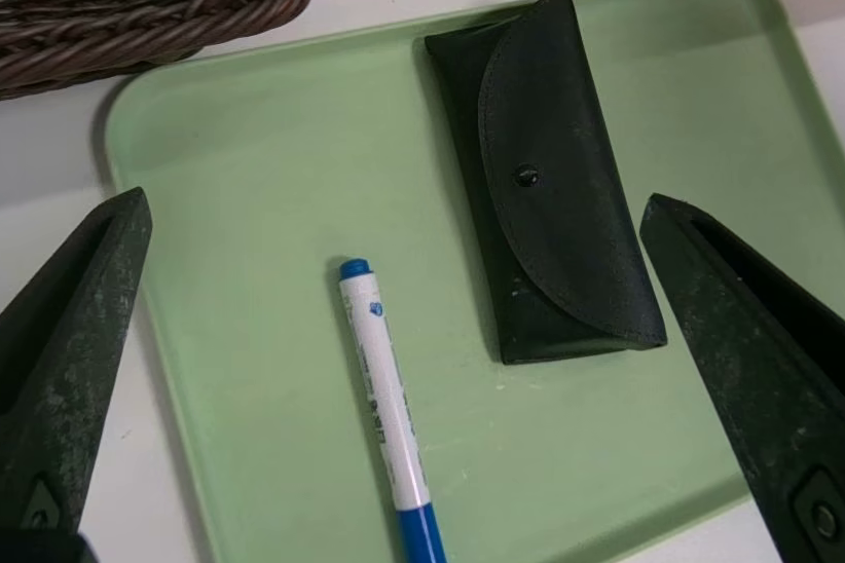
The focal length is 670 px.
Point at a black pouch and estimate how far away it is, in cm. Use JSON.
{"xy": [577, 308], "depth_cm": 28.9}
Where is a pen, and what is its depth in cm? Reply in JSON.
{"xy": [362, 298], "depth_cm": 28.7}
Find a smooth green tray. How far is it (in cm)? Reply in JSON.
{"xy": [280, 142], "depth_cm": 31.2}
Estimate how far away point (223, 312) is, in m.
0.289
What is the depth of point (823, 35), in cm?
40.2
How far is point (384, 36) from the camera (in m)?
0.330
